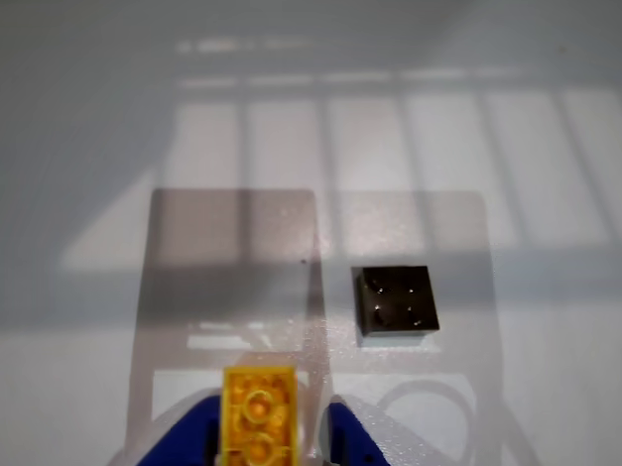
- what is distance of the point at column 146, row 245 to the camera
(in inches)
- It's about 4.0 in away.
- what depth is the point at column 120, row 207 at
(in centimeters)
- Somewhere near 10.6 cm.
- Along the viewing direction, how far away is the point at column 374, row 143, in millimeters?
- I'd estimate 112 mm.
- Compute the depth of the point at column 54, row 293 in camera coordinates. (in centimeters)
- Depth: 9.8 cm.
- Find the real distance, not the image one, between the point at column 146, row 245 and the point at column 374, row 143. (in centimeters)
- 7.7 cm
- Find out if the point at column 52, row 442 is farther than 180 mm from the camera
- no
